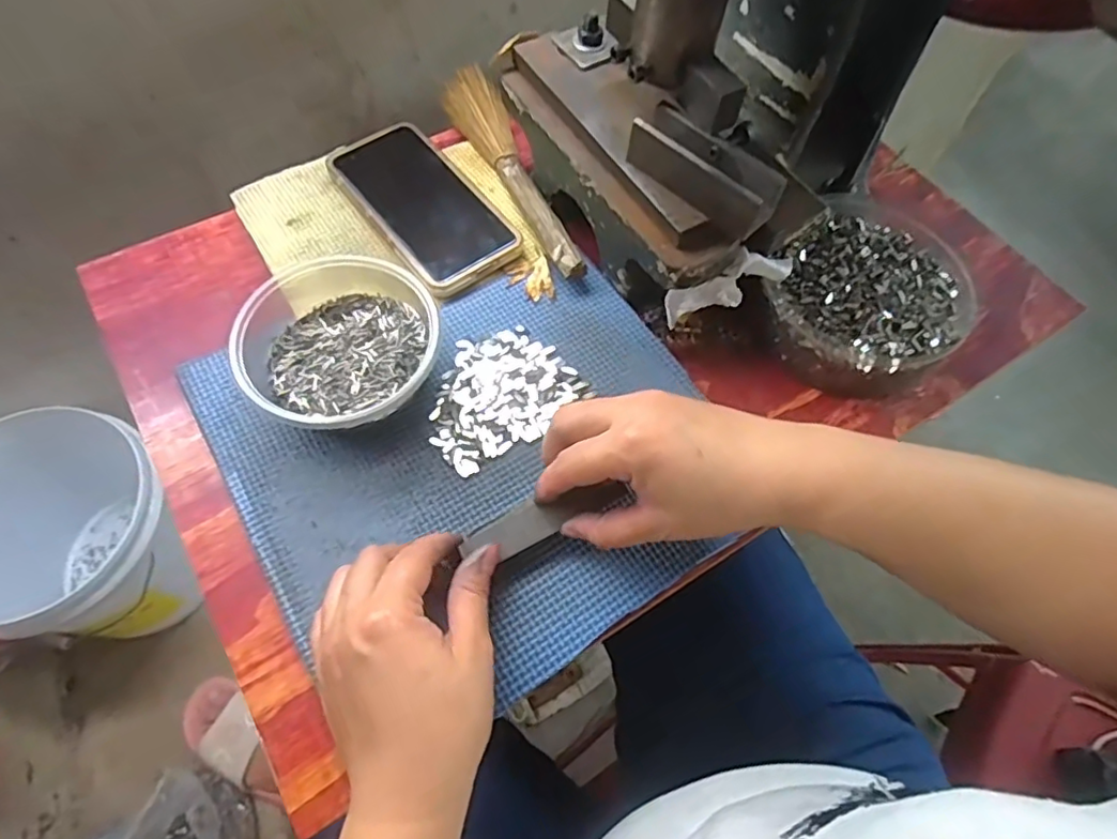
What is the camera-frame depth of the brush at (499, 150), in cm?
46.9
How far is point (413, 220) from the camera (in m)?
0.447
